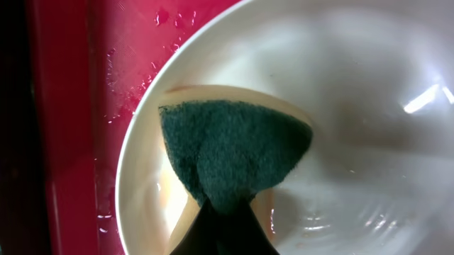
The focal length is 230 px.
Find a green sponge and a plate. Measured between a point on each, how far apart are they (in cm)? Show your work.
Green sponge: pixel (237, 144), depth ≈ 9.3 cm
Plate: pixel (350, 57), depth ≈ 9.9 cm
Gap in the image plane ≈ 6.2 cm
Depth gap = 9.9 - 9.3 = 0.6 cm
Distance = sqrt(gap in the image plane^2 + depth gap^2) = sqrt(6.2^2 + 0.6^2) = 6.2 cm
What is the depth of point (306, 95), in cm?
10.3
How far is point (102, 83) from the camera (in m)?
0.102
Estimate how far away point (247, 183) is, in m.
0.092
